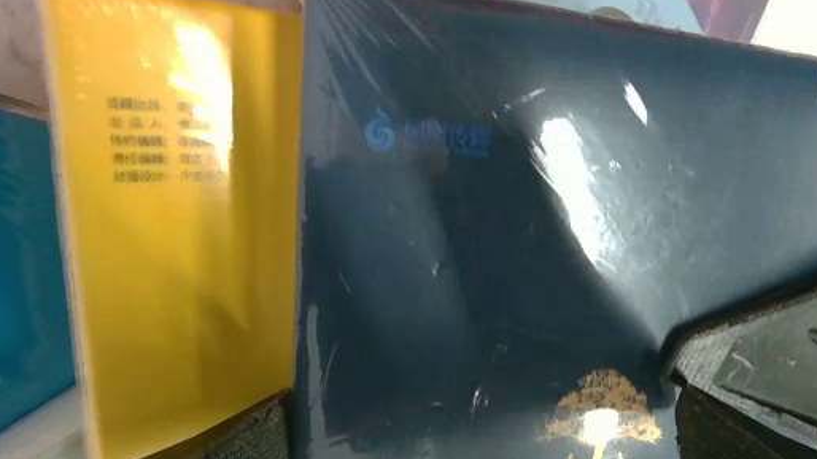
Would the yellow book at (175, 96) have to move leftward in the image to sit directly above or below the bright blue book at (21, 307)?
A) no B) yes
B

Gripper's trailing side when heading for the yellow book at (175, 96), camera view: right or left?
A) left B) right
B

